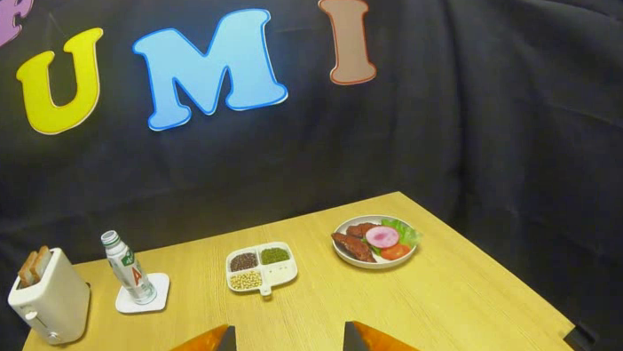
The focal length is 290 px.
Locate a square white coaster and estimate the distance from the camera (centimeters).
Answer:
(162, 289), 50.1 centimeters

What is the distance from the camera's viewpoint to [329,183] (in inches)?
31.43

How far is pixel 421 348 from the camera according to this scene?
34.2 cm

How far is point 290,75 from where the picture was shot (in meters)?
0.67

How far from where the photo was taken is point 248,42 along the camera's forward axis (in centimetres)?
60.1

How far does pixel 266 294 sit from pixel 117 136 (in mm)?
530

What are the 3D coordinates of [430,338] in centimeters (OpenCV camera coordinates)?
(20.2, 29.2, 36.0)

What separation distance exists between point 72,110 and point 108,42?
8.22 inches

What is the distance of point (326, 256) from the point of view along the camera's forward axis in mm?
609

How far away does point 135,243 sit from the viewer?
641 mm

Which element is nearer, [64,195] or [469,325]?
[469,325]

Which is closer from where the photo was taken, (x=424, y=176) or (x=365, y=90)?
(x=365, y=90)

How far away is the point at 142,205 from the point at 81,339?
16.14 inches

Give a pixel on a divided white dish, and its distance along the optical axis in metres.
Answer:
(260, 267), 0.565 metres

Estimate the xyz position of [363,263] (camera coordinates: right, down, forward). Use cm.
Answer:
(10.8, 20.1, 54.7)

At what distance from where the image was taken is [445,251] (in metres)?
0.58

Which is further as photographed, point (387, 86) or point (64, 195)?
point (387, 86)

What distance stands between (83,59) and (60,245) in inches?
23.13

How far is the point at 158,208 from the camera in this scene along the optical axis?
64.3 centimetres
